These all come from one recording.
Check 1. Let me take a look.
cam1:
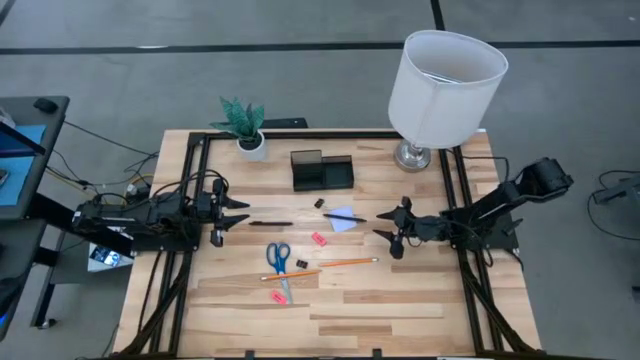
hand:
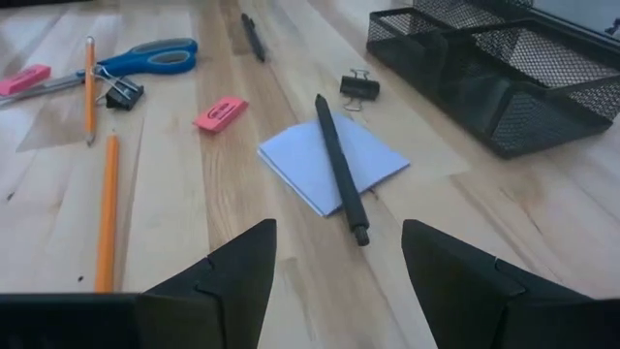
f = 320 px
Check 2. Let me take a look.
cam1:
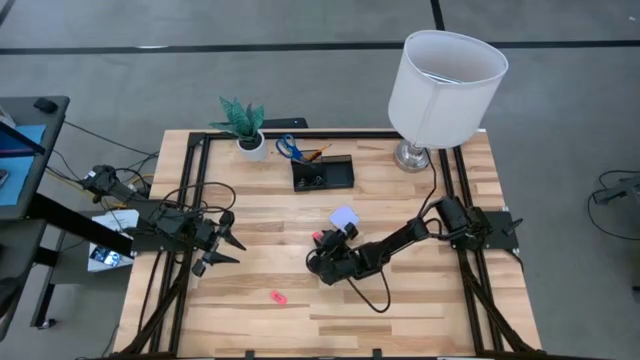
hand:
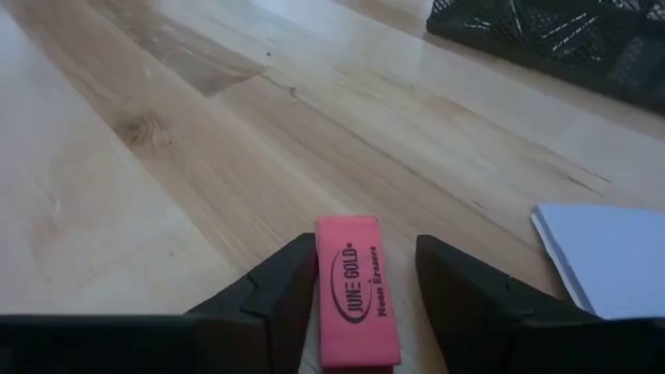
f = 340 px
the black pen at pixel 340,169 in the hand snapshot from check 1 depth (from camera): 7.7 in
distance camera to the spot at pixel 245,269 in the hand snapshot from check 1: 2.8 in
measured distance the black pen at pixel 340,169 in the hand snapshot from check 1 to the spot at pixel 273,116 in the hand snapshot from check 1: 3.7 in
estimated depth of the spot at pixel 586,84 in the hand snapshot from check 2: 6.2 in
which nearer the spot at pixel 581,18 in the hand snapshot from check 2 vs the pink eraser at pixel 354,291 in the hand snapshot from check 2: the pink eraser at pixel 354,291 in the hand snapshot from check 2
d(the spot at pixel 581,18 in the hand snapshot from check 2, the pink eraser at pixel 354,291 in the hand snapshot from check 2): 6.8 in
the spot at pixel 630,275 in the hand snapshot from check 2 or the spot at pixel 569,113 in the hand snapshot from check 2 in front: the spot at pixel 630,275 in the hand snapshot from check 2
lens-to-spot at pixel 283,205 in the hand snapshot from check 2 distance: 4.2 in
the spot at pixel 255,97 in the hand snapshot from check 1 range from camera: 11.2 in
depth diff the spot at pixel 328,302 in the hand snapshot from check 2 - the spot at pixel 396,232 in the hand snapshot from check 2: -0.9 in
